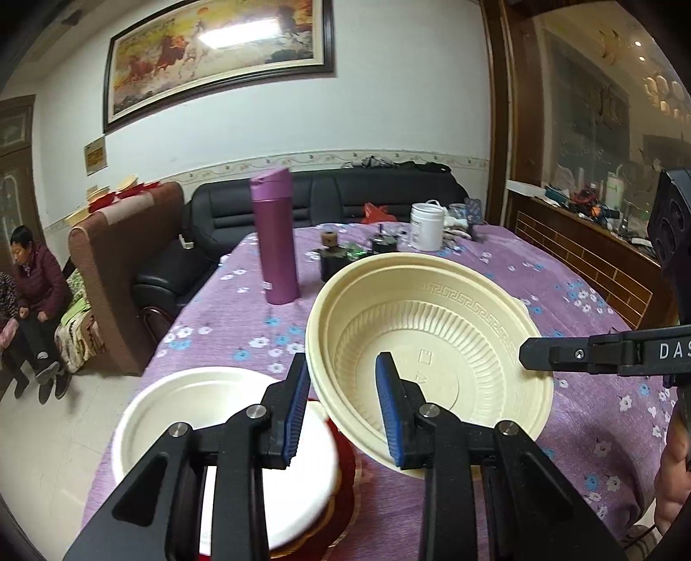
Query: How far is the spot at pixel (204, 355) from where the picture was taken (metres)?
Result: I'd estimate 0.324 metres.
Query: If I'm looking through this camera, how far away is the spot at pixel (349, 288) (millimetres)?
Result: 157 millimetres.
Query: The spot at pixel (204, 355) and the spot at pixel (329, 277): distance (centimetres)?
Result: My estimate is 27.3 centimetres.
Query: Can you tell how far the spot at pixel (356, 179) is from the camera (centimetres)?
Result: Depth: 152.3 centimetres.
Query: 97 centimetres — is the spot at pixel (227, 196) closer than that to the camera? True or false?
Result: false
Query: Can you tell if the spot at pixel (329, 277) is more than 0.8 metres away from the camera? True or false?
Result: false
